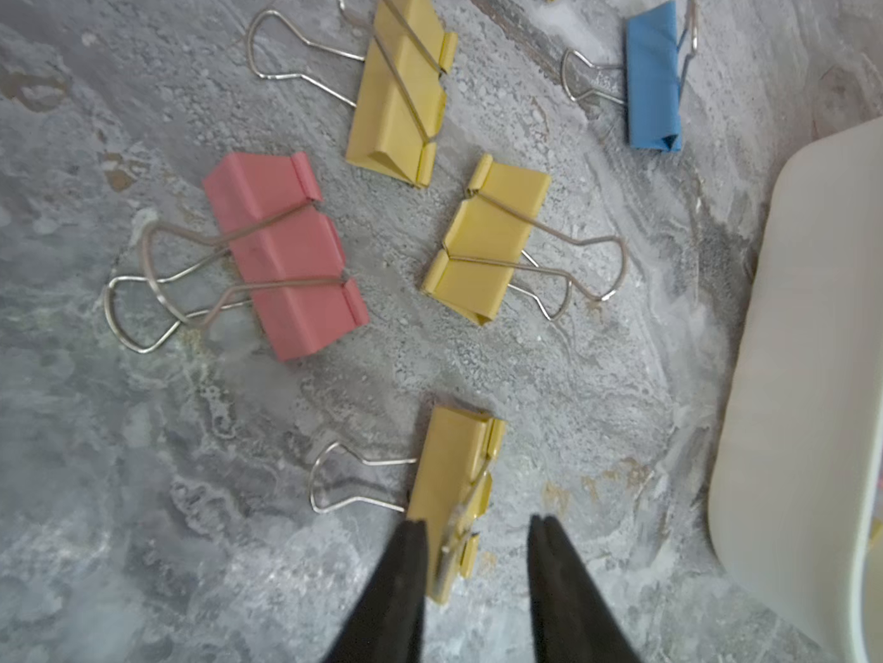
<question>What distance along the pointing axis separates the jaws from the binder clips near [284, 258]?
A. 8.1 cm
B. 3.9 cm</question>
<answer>B</answer>
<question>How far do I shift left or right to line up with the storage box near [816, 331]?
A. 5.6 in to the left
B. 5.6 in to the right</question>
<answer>B</answer>
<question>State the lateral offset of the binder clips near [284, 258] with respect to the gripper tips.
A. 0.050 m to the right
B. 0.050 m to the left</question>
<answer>B</answer>
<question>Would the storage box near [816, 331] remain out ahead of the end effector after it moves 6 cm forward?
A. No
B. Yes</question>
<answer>B</answer>
